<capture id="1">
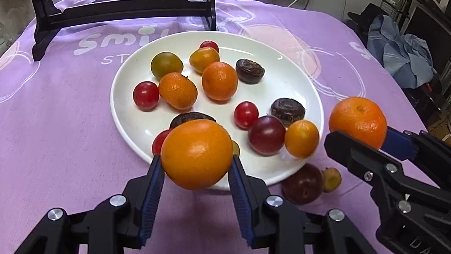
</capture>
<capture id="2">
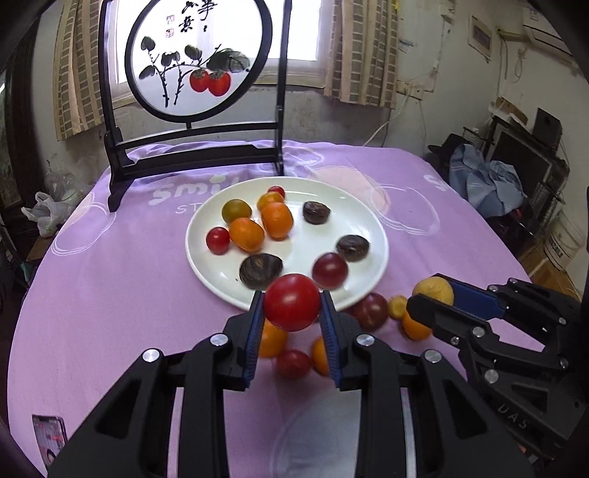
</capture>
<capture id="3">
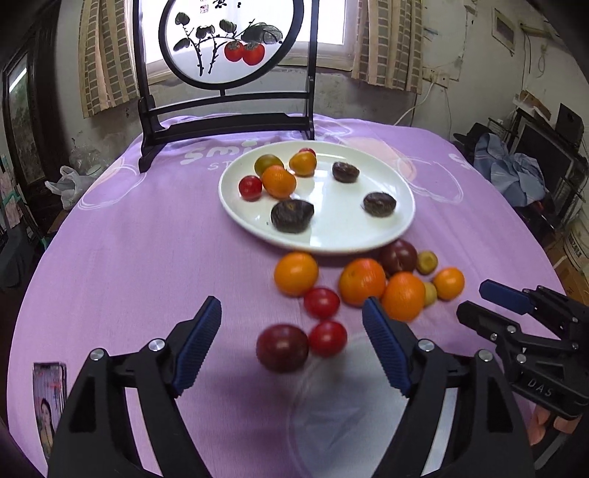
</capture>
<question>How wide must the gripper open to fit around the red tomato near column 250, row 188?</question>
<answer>roughly 30 millimetres</answer>
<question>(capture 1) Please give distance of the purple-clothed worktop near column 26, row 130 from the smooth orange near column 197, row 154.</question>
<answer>approx 245 millimetres</answer>
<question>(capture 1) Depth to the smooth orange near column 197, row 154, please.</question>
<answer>99 millimetres from the camera.</answer>
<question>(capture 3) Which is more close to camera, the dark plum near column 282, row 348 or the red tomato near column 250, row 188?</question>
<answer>The dark plum, it seems.</answer>
